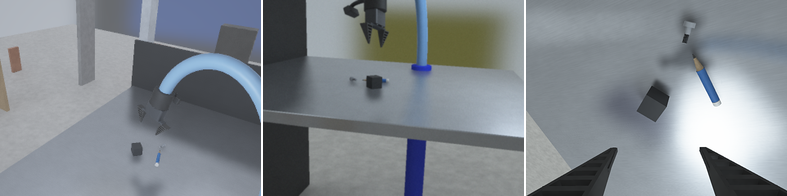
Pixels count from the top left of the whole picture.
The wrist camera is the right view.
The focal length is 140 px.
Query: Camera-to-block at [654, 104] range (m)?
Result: Approximately 0.216 m.
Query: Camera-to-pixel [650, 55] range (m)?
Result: Approximately 0.220 m.
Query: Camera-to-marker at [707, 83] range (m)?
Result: Approximately 0.208 m.
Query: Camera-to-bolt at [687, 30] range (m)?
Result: Approximately 0.184 m.
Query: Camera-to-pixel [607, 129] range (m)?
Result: Approximately 0.316 m.
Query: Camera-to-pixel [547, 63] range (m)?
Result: Approximately 0.267 m.
